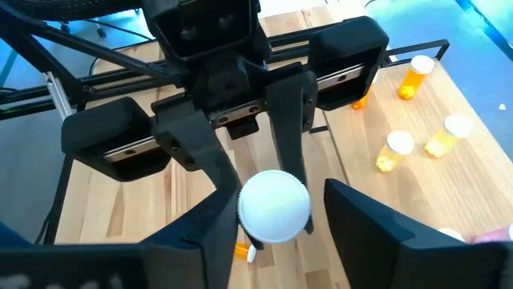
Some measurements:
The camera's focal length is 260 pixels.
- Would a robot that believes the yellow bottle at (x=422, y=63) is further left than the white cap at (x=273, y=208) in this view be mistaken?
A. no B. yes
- B. yes
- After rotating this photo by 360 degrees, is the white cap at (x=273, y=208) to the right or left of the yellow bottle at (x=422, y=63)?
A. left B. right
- A. left
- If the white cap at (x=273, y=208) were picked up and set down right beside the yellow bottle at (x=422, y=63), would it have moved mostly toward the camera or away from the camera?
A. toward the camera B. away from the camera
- B. away from the camera
